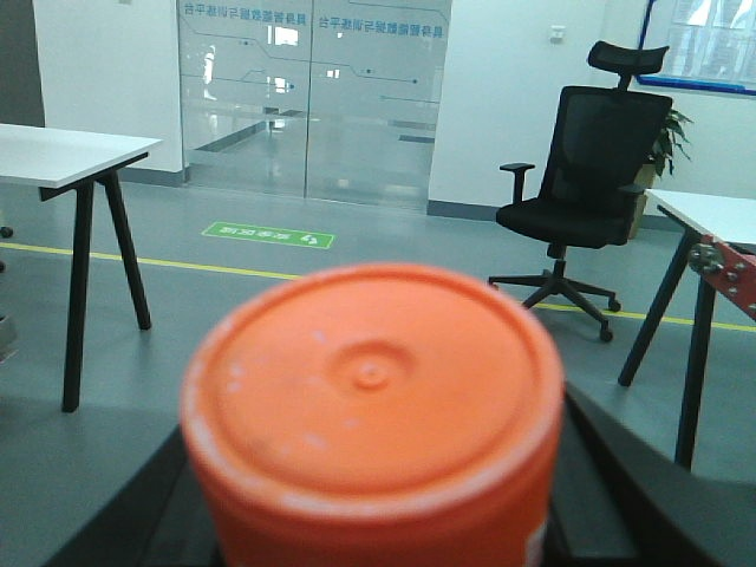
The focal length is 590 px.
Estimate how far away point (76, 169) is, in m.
1.616
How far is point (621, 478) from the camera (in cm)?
8.0
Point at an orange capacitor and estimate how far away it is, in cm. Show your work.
Position in the image: (371, 402)
Edge pixels: (181, 415), (561, 415)
Size in the image = 561 − 181 = 380 px
Real size ≈ 4.8 cm
Depth = focal length × real size / size in the image = 590 × 4.8 / 380 = 7.5 cm
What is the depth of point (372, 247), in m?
3.384
